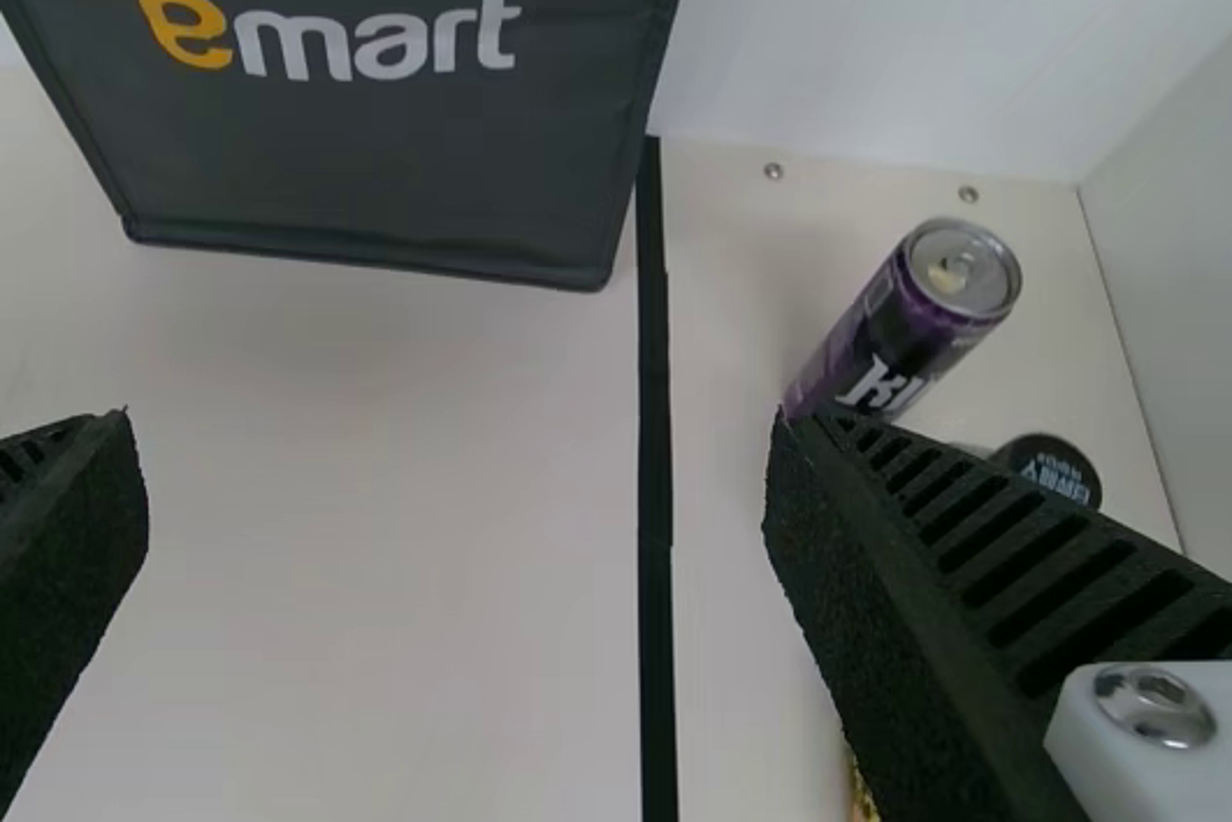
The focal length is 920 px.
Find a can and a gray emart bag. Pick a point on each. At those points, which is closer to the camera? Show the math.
Can: pixel (950, 284), depth ~ 40.5 cm
Gray emart bag: pixel (316, 40), depth ~ 36.8 cm
Comparison: 36.8 < 40.5
Answer: gray emart bag
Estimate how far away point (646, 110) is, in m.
0.429
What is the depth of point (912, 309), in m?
0.408
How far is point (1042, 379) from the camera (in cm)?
57.0
